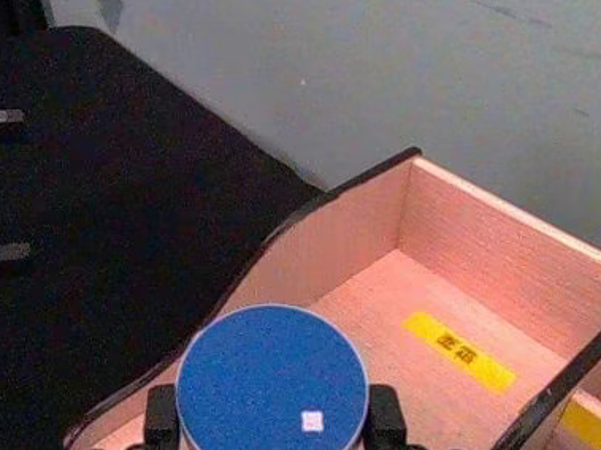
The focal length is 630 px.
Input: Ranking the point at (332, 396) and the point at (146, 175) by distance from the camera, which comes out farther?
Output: point at (146, 175)
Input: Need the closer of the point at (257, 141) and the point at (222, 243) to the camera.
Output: point at (222, 243)
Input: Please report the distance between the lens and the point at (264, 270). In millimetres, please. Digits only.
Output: 248
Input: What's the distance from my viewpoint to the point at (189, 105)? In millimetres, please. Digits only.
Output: 596
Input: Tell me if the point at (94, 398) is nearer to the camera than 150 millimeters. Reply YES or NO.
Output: NO.
